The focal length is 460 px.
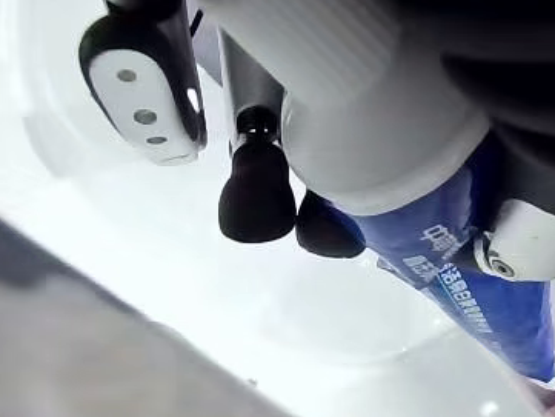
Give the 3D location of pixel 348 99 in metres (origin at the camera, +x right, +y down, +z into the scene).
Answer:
(0.011, -0.016, 0.068)

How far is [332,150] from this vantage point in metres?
0.075

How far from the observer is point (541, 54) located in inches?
1.98

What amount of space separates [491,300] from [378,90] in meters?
0.073

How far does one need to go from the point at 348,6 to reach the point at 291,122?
0.023 meters

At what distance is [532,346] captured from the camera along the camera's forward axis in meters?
0.135

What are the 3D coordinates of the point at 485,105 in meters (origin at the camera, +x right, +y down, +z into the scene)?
(0.029, -0.014, 0.061)

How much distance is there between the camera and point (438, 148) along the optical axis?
0.069 meters

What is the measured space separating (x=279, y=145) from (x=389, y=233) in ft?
0.176

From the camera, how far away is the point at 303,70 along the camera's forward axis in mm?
66

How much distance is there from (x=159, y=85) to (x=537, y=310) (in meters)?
0.110

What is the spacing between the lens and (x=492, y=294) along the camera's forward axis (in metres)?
0.110

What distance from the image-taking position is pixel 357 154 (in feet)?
0.242

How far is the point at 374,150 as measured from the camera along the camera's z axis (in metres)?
0.072

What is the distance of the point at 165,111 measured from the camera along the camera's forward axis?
0.326 ft

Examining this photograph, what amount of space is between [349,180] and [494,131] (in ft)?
0.081

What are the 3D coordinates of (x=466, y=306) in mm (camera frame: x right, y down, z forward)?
(48, 25, 113)

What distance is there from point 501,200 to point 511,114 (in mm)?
26
